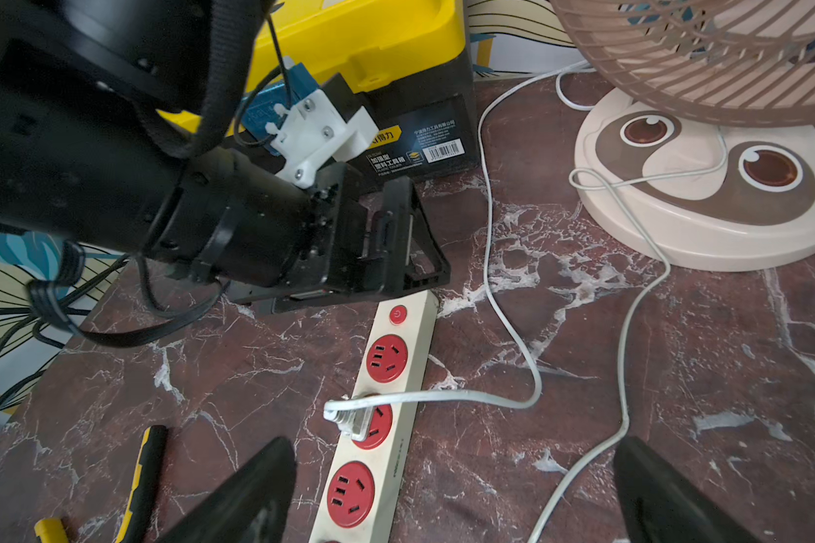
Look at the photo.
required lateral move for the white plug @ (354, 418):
left
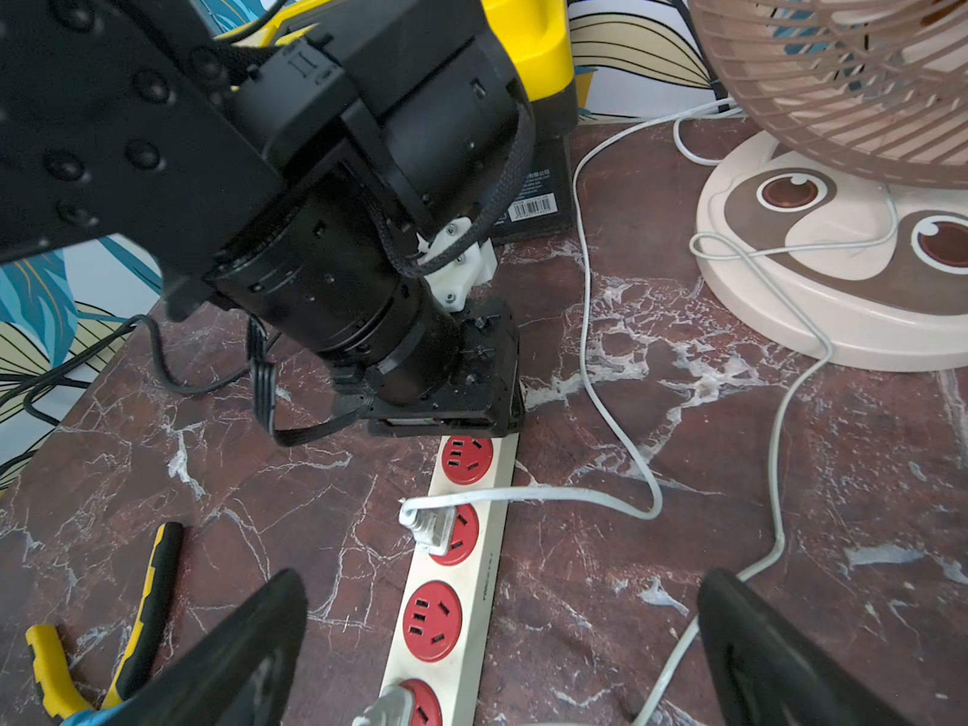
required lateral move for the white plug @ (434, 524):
left
